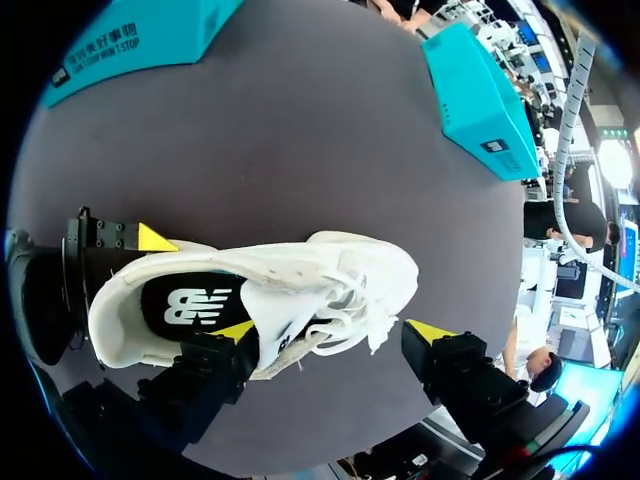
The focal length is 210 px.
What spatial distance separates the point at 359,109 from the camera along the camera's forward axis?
0.23 m

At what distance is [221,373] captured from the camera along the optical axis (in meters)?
0.06

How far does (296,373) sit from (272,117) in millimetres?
291

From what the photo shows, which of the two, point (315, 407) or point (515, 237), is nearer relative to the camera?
point (315, 407)

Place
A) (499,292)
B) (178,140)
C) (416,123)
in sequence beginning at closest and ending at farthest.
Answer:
(178,140)
(416,123)
(499,292)

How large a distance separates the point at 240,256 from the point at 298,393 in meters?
0.21

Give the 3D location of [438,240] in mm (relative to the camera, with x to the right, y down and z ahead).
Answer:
(168, -9, 311)

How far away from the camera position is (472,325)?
40.5 centimetres

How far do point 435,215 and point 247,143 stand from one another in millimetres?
283

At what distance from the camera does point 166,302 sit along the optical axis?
12.0cm

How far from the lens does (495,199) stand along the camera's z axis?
434 millimetres

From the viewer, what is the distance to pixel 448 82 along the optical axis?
0.28 m

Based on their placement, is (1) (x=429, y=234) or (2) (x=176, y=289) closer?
(2) (x=176, y=289)

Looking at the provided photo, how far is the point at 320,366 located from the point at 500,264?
55.7cm

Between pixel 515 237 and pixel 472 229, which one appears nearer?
pixel 472 229

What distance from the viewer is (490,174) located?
0.42m

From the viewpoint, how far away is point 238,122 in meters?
0.17

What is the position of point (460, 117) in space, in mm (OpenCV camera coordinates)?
(224, -229, 274)

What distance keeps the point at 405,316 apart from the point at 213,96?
37.7 cm

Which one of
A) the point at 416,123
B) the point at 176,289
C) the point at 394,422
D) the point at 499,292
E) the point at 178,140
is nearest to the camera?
the point at 176,289

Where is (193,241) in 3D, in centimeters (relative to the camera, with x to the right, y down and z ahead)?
(-13.1, -0.4, 16.4)

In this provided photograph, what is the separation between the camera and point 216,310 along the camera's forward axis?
143 millimetres

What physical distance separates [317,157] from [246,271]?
0.522 ft
